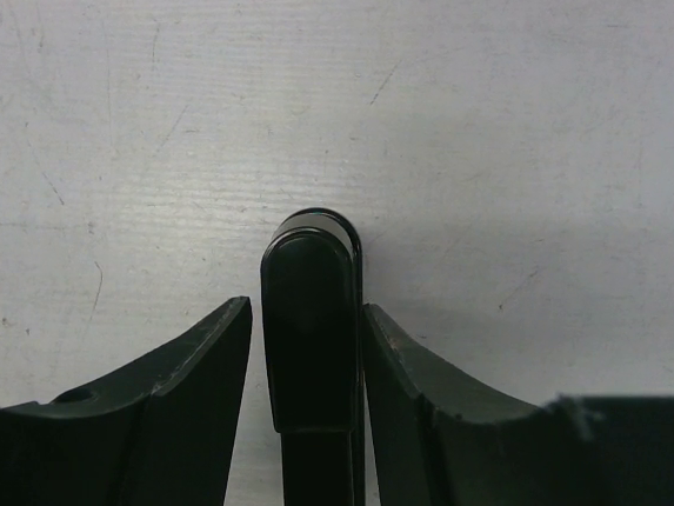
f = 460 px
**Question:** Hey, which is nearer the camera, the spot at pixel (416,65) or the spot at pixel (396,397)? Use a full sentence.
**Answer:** Measured from the camera, the closer of the spot at pixel (416,65) and the spot at pixel (396,397) is the spot at pixel (396,397).

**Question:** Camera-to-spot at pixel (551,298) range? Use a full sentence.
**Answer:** The distance between the lens and the spot at pixel (551,298) is 19.0 cm.

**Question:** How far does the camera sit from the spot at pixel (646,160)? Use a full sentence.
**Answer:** From where the picture was taken, the spot at pixel (646,160) is about 18.8 cm away.

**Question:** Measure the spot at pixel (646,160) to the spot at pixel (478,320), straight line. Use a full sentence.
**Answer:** Taking depth into account, the spot at pixel (646,160) and the spot at pixel (478,320) are 9.3 cm apart.

